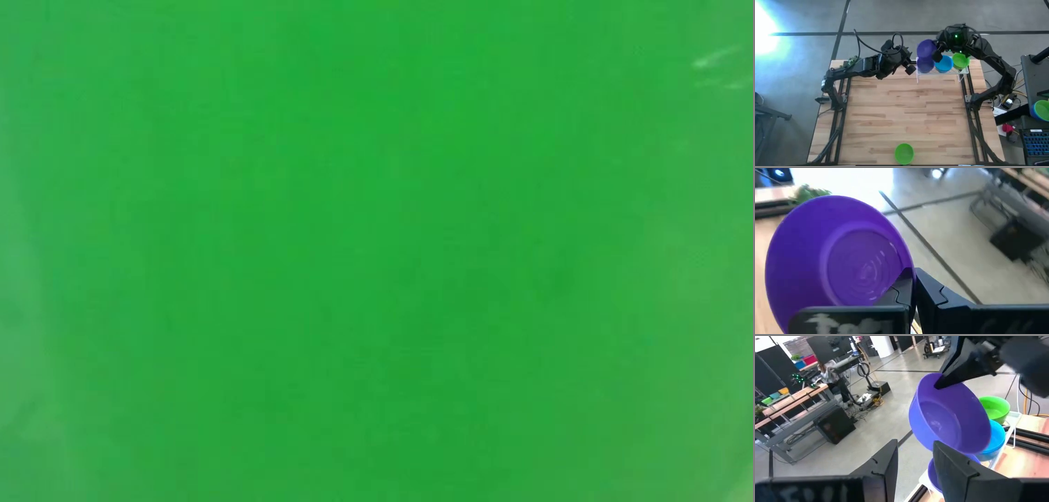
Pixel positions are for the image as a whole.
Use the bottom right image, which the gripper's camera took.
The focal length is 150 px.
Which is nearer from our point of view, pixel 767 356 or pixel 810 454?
pixel 810 454

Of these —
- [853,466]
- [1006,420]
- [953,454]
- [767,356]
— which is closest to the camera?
[953,454]

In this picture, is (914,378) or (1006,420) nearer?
(1006,420)

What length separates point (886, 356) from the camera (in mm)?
5960

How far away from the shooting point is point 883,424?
8.263 feet

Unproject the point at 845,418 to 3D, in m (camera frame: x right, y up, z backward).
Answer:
(-0.998, 0.028, -2.578)

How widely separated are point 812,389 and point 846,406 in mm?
939

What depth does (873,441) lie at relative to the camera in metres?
2.26

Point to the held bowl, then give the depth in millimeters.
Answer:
(952,421), 240 millimeters

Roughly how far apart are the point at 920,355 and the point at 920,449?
3.93 m

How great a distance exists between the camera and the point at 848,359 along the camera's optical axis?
2868 millimetres

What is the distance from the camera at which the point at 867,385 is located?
4.00 metres

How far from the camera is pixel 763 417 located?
2.14 metres

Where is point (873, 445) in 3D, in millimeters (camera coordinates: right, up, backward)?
(-441, -368, -2191)

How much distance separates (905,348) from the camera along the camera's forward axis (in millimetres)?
5559

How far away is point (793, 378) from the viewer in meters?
2.63

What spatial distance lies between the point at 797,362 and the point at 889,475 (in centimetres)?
558.3
